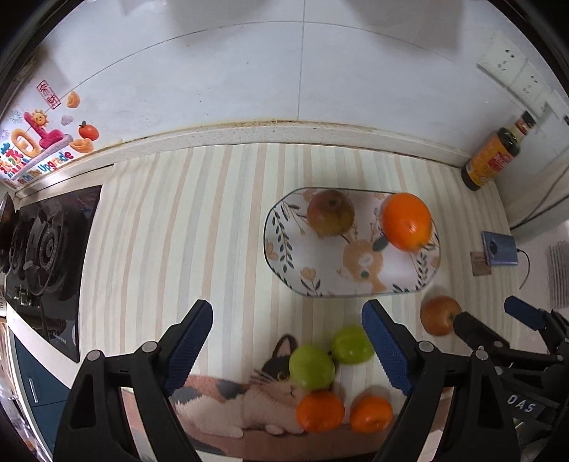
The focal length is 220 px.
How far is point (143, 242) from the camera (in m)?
0.316
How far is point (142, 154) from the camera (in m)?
0.368
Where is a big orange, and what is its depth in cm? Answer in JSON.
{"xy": [406, 221], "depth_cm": 25.1}
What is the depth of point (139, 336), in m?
0.270
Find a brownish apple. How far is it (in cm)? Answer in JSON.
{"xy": [331, 212], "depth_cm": 26.5}
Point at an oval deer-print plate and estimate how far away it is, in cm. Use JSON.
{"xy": [292, 249], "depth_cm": 30.6}
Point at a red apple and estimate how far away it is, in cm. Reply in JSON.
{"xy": [439, 315], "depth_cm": 23.5}
